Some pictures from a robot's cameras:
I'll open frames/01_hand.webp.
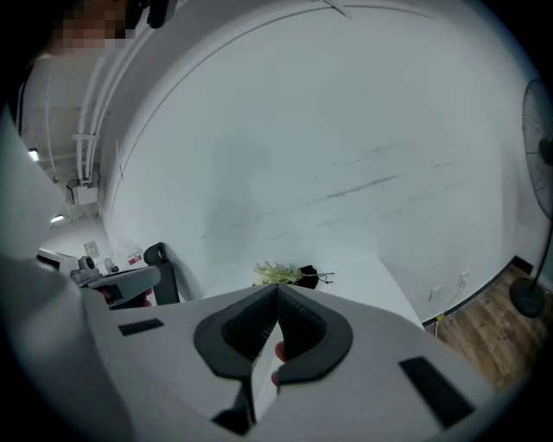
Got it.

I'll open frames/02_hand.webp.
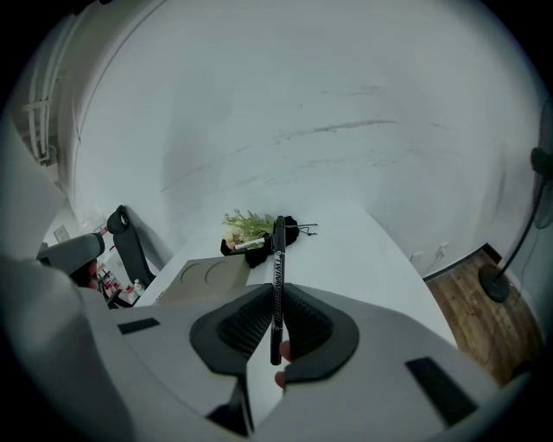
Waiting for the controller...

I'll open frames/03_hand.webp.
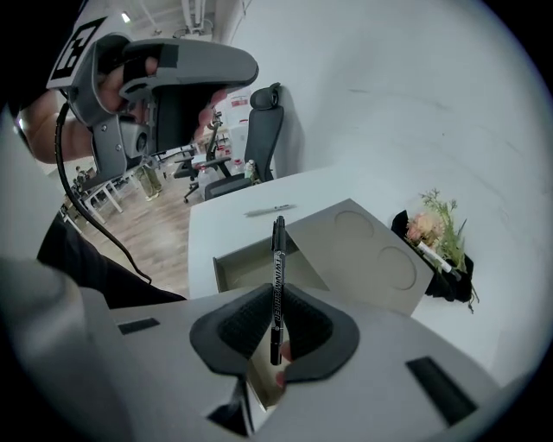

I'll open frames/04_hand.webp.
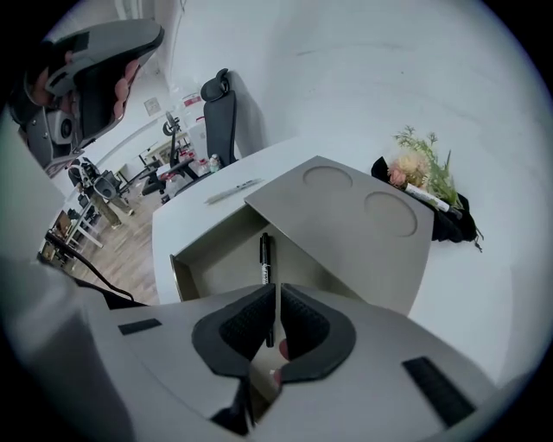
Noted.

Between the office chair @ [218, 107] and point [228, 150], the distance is 0.313 meters.
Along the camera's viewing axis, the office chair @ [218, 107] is 0.644 meters out.
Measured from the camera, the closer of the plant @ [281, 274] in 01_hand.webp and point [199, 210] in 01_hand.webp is the plant @ [281, 274] in 01_hand.webp.
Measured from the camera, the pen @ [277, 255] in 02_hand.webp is 0.119 meters away.
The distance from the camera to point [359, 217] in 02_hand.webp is 0.433 meters.
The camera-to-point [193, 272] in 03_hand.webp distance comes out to 0.233 meters.
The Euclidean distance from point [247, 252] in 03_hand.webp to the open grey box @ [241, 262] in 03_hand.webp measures 0.026 meters.
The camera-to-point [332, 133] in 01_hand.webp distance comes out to 0.422 meters.
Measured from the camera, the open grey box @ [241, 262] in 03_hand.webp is 0.241 meters away.
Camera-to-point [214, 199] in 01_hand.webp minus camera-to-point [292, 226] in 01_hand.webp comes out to 0.085 meters.
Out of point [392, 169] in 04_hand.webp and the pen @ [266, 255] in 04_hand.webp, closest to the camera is the pen @ [266, 255] in 04_hand.webp.
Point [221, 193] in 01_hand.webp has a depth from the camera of 0.617 meters.
